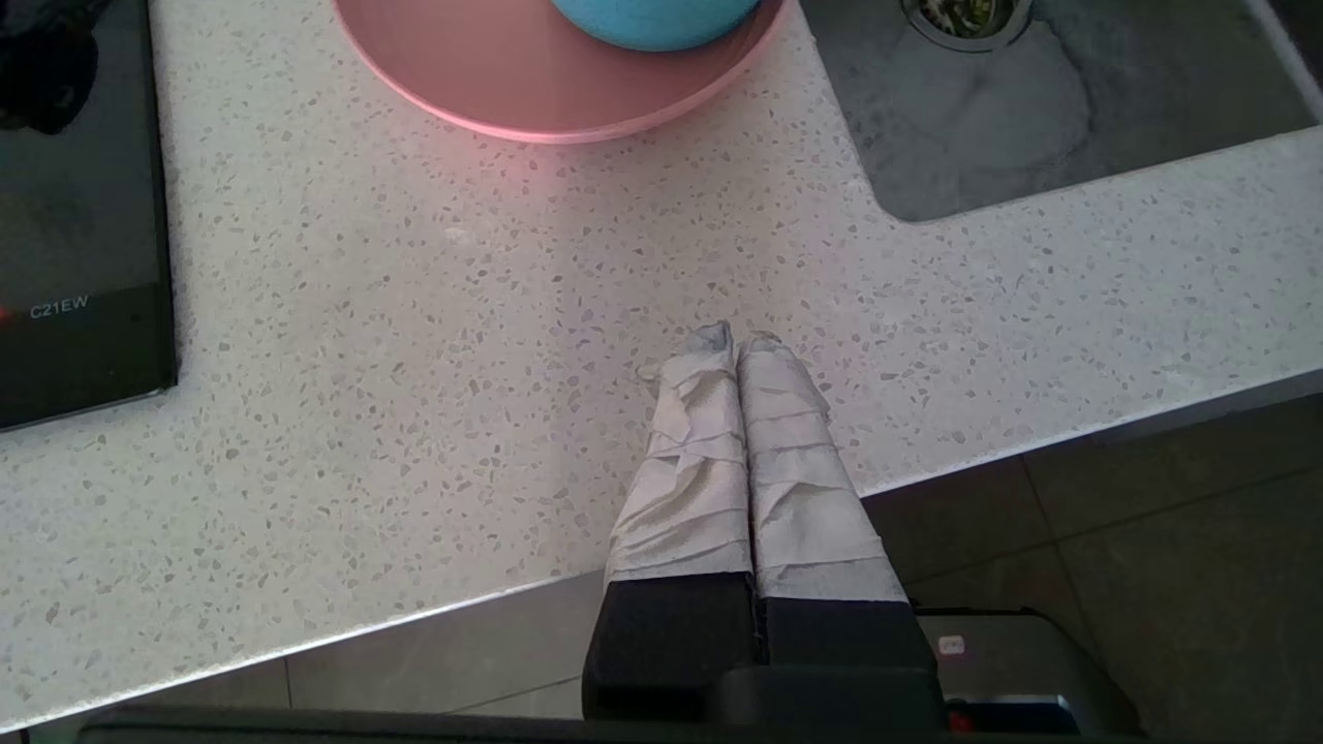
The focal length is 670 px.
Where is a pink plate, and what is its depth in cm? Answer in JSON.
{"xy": [489, 60], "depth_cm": 29.7}
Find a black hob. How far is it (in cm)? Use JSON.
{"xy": [85, 265], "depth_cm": 26.9}
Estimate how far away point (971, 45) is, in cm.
29.8
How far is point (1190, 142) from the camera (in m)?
0.283
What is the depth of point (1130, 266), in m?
0.270
